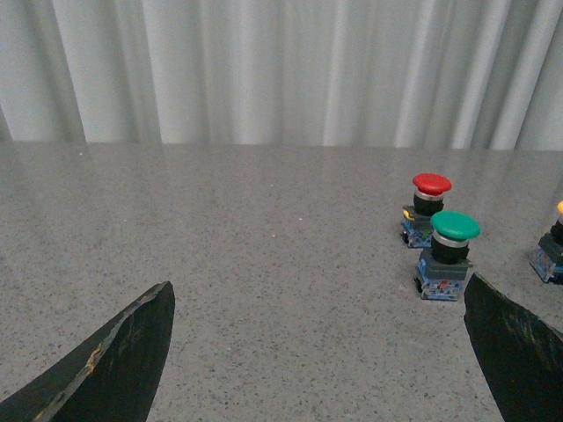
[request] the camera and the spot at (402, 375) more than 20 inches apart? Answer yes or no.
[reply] No.
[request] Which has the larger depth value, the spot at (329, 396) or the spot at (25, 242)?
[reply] spot at (25, 242)
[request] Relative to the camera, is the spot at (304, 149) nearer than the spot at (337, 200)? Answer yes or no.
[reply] No.
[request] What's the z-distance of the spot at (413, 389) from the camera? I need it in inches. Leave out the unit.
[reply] 9.3
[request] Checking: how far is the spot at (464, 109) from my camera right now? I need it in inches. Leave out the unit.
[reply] 25.7
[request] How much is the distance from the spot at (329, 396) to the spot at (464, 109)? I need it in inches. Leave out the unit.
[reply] 24.2
